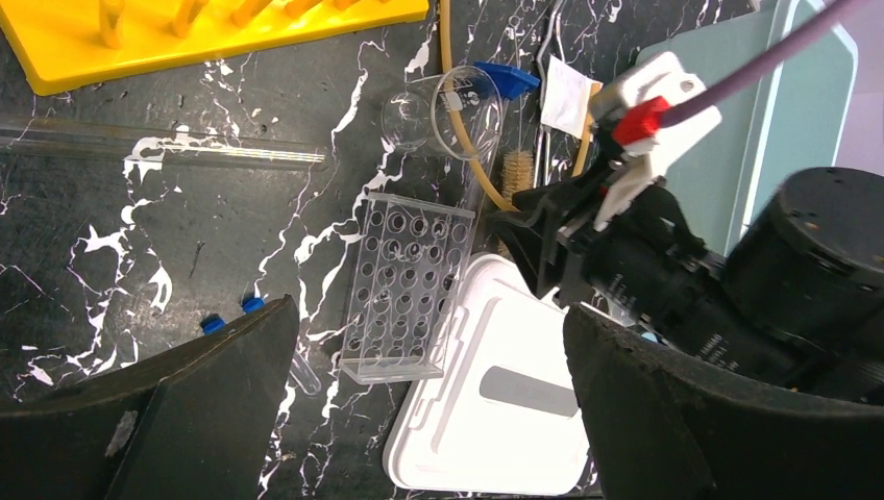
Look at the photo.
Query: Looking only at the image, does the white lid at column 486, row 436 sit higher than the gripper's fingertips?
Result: No
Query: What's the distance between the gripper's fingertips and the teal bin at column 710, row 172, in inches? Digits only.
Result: 14.3
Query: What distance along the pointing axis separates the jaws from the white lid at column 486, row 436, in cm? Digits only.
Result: 5.8
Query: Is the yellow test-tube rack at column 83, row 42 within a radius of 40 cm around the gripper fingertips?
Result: Yes
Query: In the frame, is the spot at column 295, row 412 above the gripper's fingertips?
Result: No
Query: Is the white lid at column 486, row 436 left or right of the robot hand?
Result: right
